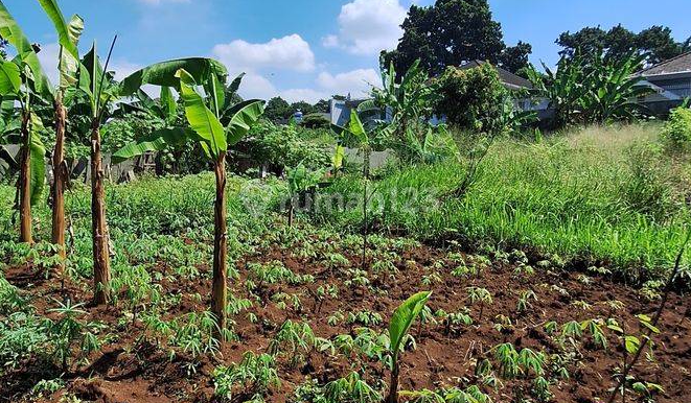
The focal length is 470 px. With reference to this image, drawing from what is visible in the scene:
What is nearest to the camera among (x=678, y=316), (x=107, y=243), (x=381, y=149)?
(x=107, y=243)

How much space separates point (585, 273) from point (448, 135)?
6986 mm

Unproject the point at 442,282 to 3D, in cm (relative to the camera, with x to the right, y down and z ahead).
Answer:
(99, 82, 477)

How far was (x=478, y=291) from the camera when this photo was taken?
4.14 metres

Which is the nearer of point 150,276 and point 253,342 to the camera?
point 253,342

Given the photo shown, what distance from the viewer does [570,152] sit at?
1068cm

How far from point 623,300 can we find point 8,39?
5.92 m

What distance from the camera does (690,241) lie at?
553 centimetres

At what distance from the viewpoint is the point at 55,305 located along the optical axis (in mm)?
3518

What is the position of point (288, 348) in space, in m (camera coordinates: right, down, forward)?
(-0.38, 0.97, 3.10)

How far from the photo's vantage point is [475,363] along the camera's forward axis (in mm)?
3123

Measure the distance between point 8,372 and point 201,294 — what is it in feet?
4.84

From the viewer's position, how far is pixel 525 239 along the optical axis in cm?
608

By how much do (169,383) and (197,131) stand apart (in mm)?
1516

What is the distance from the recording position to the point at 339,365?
9.56 ft

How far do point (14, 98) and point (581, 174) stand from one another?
8.64m

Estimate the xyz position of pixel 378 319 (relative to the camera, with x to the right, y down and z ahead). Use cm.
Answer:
(25, 89, 353)

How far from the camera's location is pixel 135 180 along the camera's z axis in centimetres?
1121

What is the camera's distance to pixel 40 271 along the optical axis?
4161mm

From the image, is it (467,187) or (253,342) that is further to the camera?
(467,187)

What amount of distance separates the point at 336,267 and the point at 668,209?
5.42m

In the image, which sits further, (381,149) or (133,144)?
(381,149)

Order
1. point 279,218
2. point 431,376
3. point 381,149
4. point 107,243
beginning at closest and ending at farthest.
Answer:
point 431,376
point 107,243
point 279,218
point 381,149
